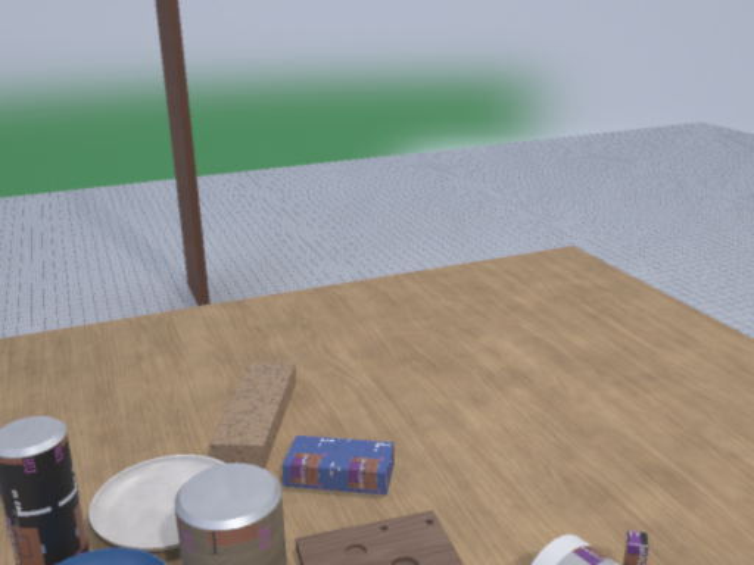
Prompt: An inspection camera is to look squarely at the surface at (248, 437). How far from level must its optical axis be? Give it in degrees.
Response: About 88 degrees

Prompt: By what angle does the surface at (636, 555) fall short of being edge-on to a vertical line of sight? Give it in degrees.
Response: About 0 degrees

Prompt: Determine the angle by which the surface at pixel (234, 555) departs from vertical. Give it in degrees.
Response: About 0 degrees

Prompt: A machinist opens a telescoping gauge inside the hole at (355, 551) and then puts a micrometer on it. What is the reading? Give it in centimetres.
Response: About 1.7 cm

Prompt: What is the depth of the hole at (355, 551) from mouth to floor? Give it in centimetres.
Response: About 0.3 cm

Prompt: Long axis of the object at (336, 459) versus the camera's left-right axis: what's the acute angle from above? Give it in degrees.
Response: About 9 degrees

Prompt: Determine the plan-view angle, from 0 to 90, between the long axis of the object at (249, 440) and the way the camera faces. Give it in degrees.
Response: About 5 degrees

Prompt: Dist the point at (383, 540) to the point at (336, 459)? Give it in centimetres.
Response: About 10.6 cm

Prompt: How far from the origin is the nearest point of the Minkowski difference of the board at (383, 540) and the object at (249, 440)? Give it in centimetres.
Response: About 12.2 cm

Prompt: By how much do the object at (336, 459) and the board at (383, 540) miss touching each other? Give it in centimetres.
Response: About 4.5 cm

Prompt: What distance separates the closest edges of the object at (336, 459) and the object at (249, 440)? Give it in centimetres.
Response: About 2.5 cm

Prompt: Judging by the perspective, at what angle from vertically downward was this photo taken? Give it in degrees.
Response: About 68 degrees

